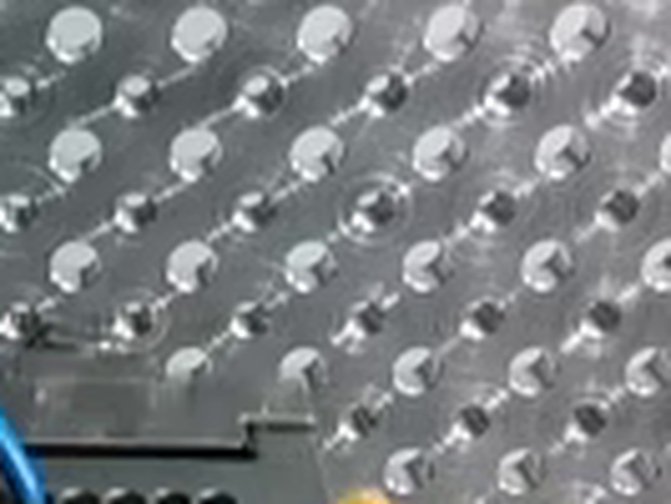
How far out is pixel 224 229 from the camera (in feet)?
0.84

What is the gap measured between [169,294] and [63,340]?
2.0 centimetres

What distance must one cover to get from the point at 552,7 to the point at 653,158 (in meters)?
0.03

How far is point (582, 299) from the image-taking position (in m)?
0.27

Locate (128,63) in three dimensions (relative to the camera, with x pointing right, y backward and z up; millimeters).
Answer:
(-33, -245, 31)

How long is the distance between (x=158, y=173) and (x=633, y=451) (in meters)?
0.10

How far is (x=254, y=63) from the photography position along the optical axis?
24.8 centimetres

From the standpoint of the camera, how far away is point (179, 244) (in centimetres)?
25.7

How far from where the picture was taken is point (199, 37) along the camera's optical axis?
24.5cm

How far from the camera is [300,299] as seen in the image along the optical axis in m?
0.26

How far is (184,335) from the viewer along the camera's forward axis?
0.26 m

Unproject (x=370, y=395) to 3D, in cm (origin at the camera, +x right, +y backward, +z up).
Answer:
(0.6, -27.3, -2.5)

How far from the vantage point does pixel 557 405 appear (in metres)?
0.28

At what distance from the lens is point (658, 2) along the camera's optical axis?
10.05 inches

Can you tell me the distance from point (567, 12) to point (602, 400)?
2.77 inches

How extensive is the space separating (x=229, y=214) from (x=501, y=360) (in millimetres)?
56

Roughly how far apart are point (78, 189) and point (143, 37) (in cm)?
2.8

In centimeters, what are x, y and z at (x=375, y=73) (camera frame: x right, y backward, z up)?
(0.6, -25.2, 2.9)
